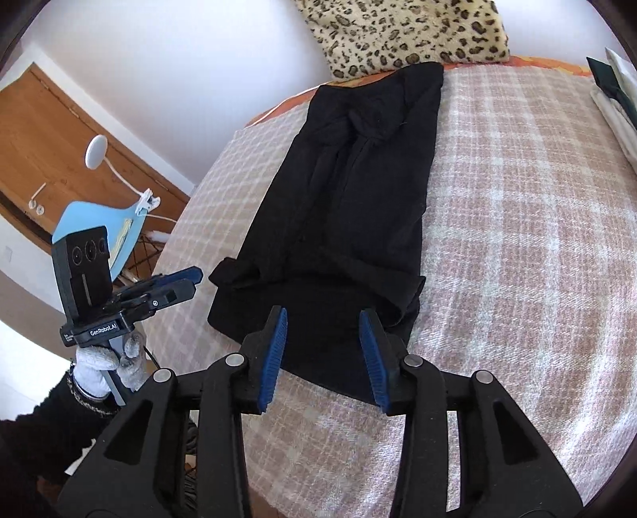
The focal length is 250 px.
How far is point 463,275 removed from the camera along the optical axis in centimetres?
14.7

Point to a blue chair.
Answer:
[93, 214]

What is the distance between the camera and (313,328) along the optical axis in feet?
0.60

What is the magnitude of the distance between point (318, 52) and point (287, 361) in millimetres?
634

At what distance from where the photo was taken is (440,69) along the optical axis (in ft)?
0.80

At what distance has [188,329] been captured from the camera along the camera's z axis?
29.3 cm

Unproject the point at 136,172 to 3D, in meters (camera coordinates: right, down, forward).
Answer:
(-1.270, -0.542, 1.283)

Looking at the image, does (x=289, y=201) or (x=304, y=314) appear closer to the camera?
(x=304, y=314)

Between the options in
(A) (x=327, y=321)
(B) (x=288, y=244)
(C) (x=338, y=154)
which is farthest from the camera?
(C) (x=338, y=154)

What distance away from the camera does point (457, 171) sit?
18.4cm

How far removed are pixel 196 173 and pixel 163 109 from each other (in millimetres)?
626

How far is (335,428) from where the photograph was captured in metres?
0.14

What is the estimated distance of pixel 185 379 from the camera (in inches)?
2.55

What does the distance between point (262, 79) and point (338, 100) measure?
42.4cm

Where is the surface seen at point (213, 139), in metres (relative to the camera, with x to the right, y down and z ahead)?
(-0.509, -0.537, 1.013)

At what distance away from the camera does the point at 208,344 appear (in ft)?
0.83

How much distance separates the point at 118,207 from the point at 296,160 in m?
1.45

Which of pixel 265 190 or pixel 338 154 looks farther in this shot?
pixel 265 190
